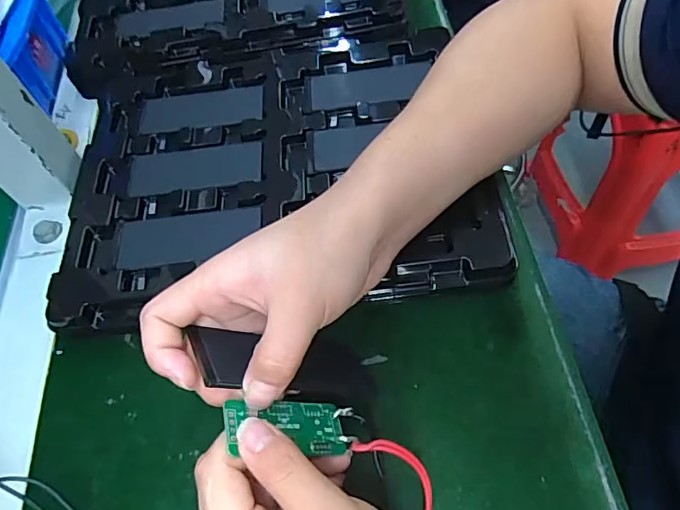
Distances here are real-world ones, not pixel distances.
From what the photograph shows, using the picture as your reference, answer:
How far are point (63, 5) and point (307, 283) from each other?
45.4cm

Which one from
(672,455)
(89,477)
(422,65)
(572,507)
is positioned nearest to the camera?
(572,507)

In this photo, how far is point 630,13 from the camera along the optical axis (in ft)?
0.88

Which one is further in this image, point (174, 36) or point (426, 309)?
point (174, 36)

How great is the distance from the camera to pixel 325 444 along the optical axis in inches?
8.65

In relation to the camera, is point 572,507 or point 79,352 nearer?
point 572,507

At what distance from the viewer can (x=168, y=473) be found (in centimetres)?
26.7

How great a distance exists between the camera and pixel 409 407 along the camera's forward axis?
27.0 centimetres

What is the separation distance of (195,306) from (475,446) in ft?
0.51

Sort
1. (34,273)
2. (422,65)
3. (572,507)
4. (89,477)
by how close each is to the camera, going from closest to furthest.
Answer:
(572,507) < (89,477) < (34,273) < (422,65)

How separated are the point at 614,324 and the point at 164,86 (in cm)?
46.1

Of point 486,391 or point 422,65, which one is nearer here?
point 486,391

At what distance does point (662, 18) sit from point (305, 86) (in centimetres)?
22.9

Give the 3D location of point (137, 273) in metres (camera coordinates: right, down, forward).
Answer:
(-0.125, 0.011, 0.315)

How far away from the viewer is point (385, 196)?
234 mm

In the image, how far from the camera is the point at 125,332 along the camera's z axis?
0.31 meters

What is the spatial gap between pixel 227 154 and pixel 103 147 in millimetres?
93

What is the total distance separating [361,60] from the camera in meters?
0.40

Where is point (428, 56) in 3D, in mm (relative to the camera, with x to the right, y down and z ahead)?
(67, -150, 386)

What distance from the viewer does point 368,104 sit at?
367 millimetres

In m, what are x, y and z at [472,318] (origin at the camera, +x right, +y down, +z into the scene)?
(0.076, 0.036, 0.289)

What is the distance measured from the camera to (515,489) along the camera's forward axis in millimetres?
241

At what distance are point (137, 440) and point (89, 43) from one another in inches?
12.69
